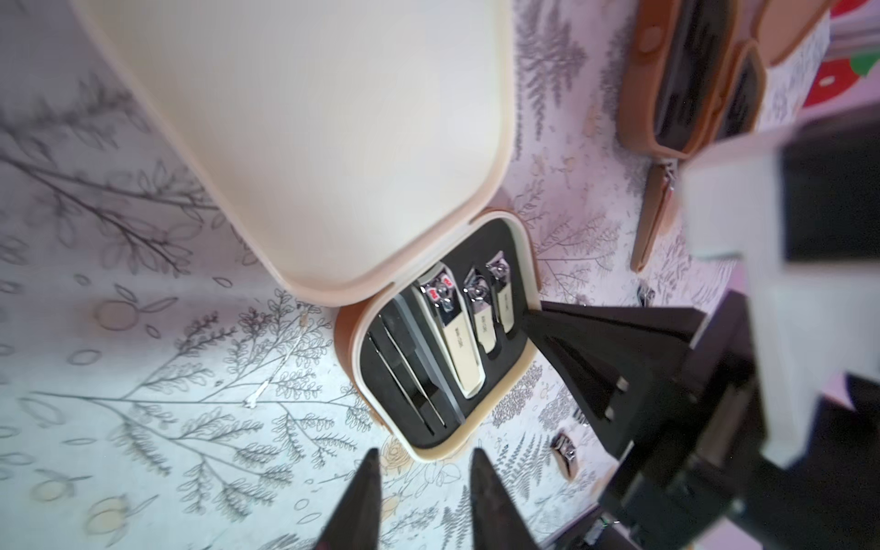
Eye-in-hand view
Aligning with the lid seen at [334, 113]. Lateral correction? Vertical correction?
0.03 meters left; 0.09 meters up
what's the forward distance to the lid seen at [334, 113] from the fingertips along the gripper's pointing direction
approximately 0.04 meters
